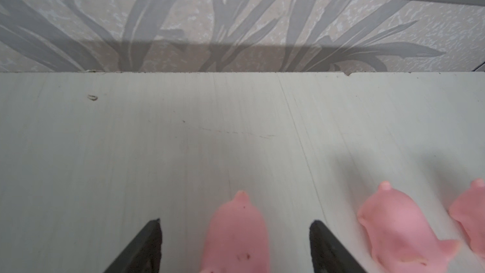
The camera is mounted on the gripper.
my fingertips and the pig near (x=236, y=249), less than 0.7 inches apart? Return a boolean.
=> true
